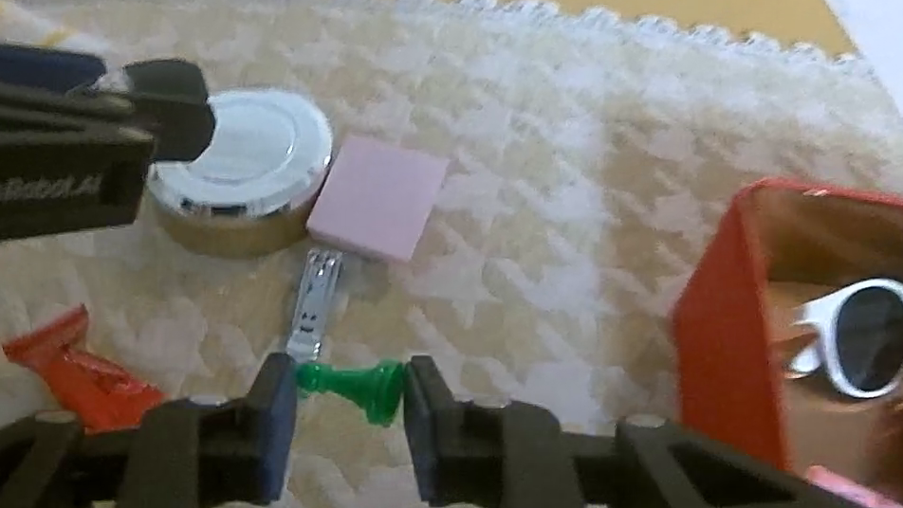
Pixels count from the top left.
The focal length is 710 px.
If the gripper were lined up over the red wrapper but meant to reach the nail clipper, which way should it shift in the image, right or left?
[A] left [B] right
[B] right
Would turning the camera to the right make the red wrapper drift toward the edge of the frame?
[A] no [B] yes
[B] yes
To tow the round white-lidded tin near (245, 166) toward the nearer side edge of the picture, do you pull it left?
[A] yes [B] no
[A] yes
